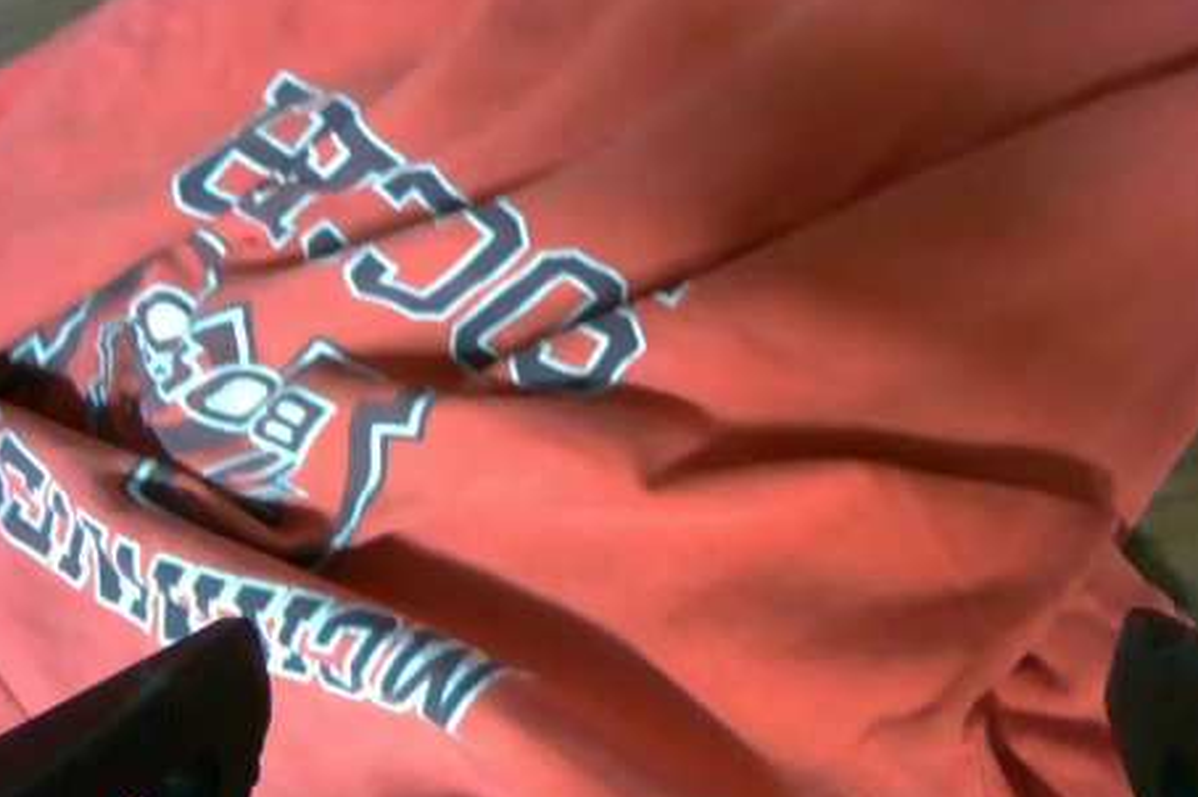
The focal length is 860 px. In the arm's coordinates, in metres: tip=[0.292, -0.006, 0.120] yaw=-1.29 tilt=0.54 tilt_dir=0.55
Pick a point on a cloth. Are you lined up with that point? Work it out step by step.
Cloth: pixel (573, 296)
Where the gripper would land: (760, 550)
Offset right in the picture ≈ -0.050 m
Offset up in the picture ≈ 0.066 m
Picture right, in the arm's axes = (cos(yaw), sin(yaw)) = (cos(-1.29), sin(-1.29)) = (0.277, -0.961)
Picture up, in the arm's axes = (-sin(yaw), cos(yaw)) = (0.961, 0.277)
Move = offset right * picture right + offset up * picture up = -0.050 * (0.277, -0.961) + 0.066 * (0.961, 0.277) = (0.050, 0.066) m
Target = tip + move = (0.292, -0.006) + (0.050, 0.066) = (0.342, 0.060) m
Distance to move = sqrt(0.050^2 + 0.066^2) = 0.083 m
Lined up (within 0.02 m)? 0.083 >= 0.02, so no
